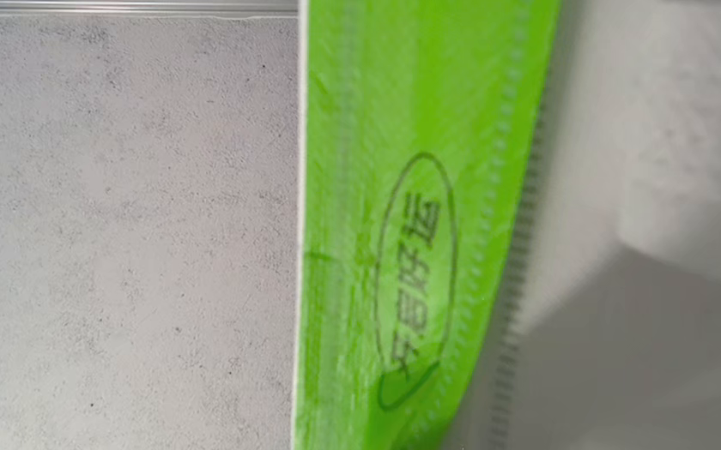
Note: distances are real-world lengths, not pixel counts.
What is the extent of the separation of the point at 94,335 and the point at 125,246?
9.8 cm

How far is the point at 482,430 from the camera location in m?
0.09

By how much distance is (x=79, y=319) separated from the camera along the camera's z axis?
0.67 meters

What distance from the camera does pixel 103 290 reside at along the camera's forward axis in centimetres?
68.0

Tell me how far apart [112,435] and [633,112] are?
2.329 ft

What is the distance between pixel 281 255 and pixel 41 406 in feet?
0.98

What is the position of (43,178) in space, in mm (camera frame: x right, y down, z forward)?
(-377, -53, 689)

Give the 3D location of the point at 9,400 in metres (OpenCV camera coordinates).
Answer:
(-0.384, 0.177, 0.654)

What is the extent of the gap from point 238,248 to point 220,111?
0.536 ft

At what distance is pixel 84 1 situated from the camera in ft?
2.30

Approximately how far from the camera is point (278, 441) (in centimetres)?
67.9

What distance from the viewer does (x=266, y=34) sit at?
2.421 ft

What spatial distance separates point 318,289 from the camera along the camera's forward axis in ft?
0.30

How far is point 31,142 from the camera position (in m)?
0.69

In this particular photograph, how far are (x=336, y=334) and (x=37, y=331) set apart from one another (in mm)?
684

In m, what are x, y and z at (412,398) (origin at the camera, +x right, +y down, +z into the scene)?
(0.008, 0.024, 0.090)

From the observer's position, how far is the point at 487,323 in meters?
0.08
